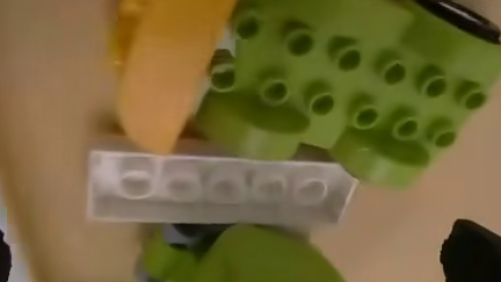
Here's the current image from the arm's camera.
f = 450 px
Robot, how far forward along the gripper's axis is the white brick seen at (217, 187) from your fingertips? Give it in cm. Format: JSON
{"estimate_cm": 6.0}
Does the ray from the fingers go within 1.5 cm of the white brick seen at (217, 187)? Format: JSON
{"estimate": false}
